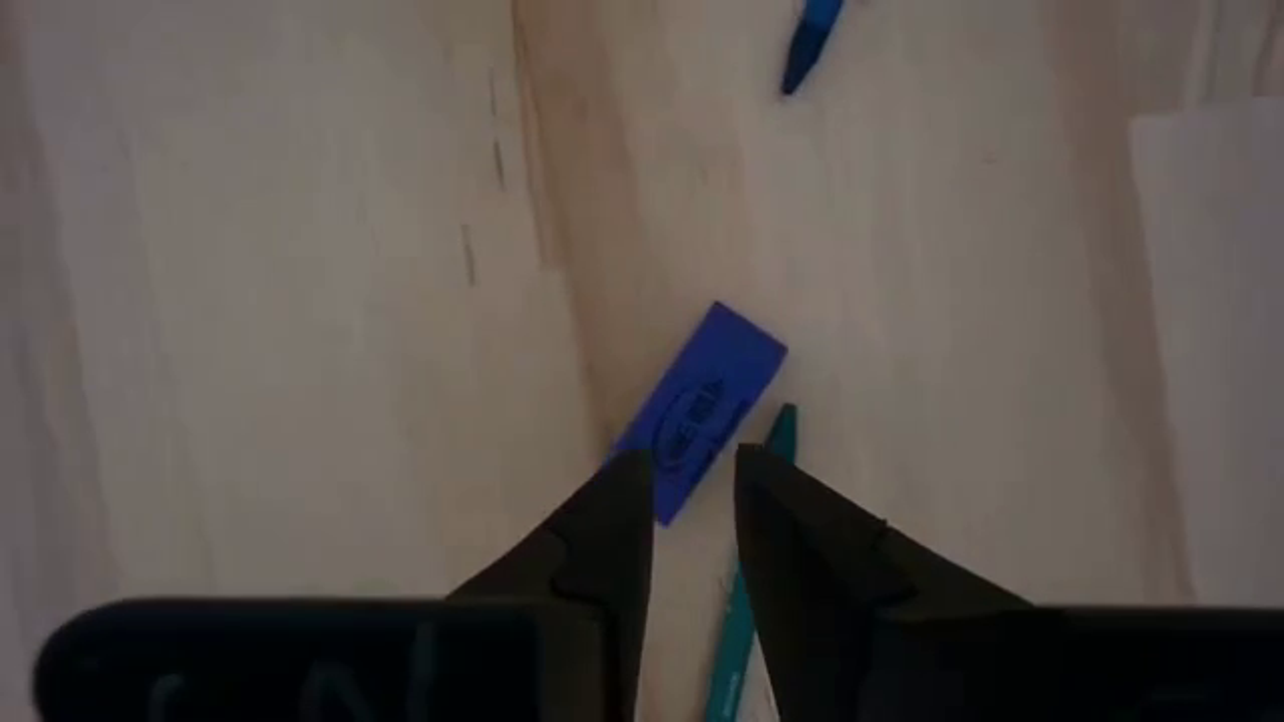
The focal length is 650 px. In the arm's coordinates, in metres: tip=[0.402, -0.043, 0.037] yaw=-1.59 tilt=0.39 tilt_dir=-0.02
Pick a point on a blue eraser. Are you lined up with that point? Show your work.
Blue eraser: at (701, 408)
Spot straight below the gripper: (691, 457)
Gap right in the picture ≈ 0.003 m
Gap up in the picture ≈ 0.011 m
Picture right, in the arm's axes = (cos(yaw), sin(yaw)) = (cos(-1.59), sin(-1.59)) = (-0.019, -1.000)
Picture up, in the arm's axes = (-sin(yaw), cos(yaw)) = (1.000, -0.019)
Move = gap right · picture right + gap up · picture up = 0.003 · (-0.019, -1.000) + 0.011 · (1.000, -0.019) = (0.011, -0.003) m
Target = tip + move = (0.402, -0.043) + (0.011, -0.003) = (0.413, -0.046) m
Length of the move = √(0.011² + (-0.003)²) = 0.011 m
Lined up (within 0.02 m)? 0.011 < 0.02, so yes
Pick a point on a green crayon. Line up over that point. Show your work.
Green crayon: at (733, 650)
Spot straight below the gripper: (691, 457)
Gap right in the picture ≈ 0.011 m
Gap up in the picture ≈ -0.047 m
Picture right, in the arm's axes = (cos(yaw), sin(yaw)) = (cos(-1.59), sin(-1.59)) = (-0.019, -1.000)
Picture up, in the arm's axes = (-sin(yaw), cos(yaw)) = (1.000, -0.019)
Move = gap right · picture right + gap up · picture up = 0.011 · (-0.019, -1.000) + (-0.047) · (1.000, -0.019) = (-0.047, -0.010) m
Target = tip + move = (0.402, -0.043) + (-0.047, -0.010) = (0.355, -0.053) m
Length of the move = √((-0.047)² + (-0.010)²) = 0.048 m
Lined up before moving (within 0.02 m)? 0.048 ≥ 0.02, so no
